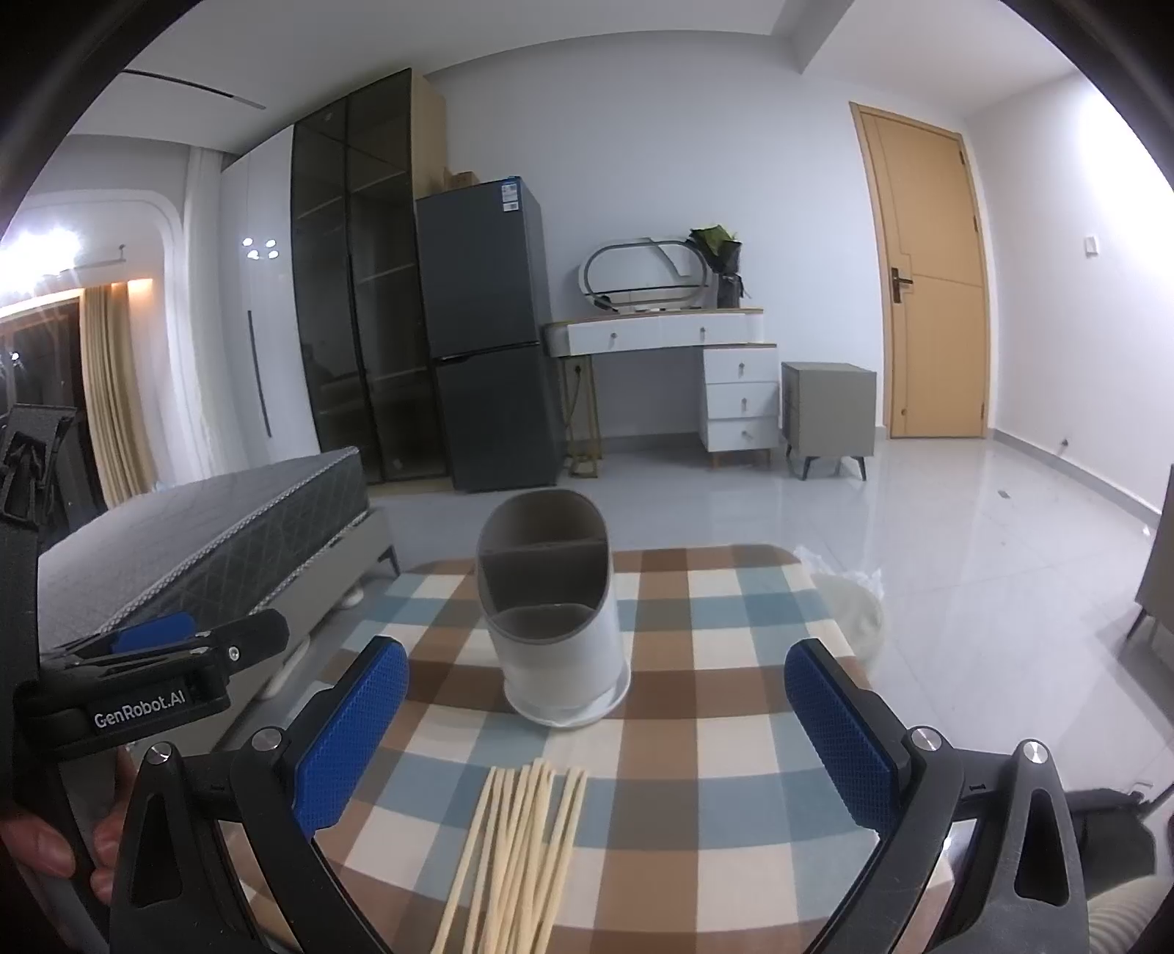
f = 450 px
Q: Confirm or deny: the white divided utensil holder is wider than 20 cm. Write 1 for yes and 0 for no.
A: 0
Q: Ranking the white stick at <478, 813> and the dark grey fridge by distance from the camera, which comes out farther?
A: The dark grey fridge.
Q: Report the longest visible dimension of the white divided utensil holder. Answer in centimetres. Round it.
A: 20 cm.
